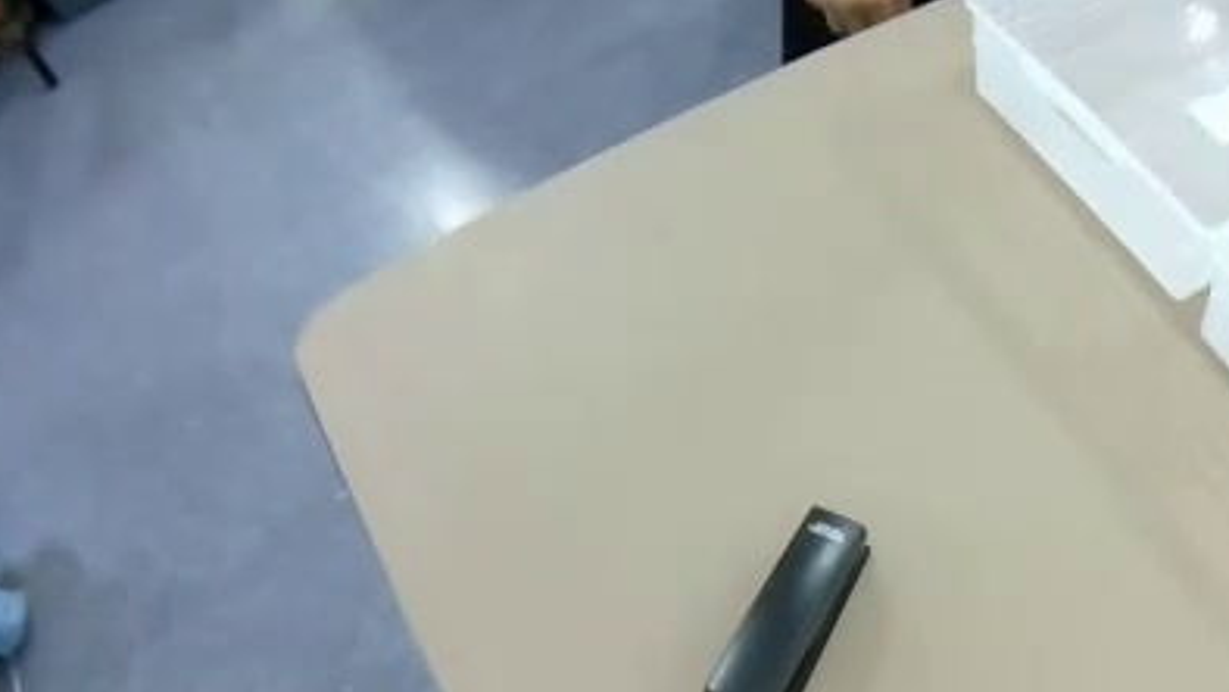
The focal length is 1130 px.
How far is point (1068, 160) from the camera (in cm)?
61.5
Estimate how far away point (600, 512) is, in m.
0.57
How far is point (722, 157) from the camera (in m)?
0.66
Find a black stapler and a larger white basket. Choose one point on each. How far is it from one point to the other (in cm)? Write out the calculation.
Black stapler: pixel (759, 681), depth ≈ 47.1 cm
Larger white basket: pixel (1218, 60), depth ≈ 67.4 cm
Gap in the image plane ≈ 47.7 cm
Depth gap = 67.4 − 47.1 = 20.3 cm
Distance = √(gap in the image plane² + depth gap²) = √(47.7² + 20.3²) = 51.8 cm
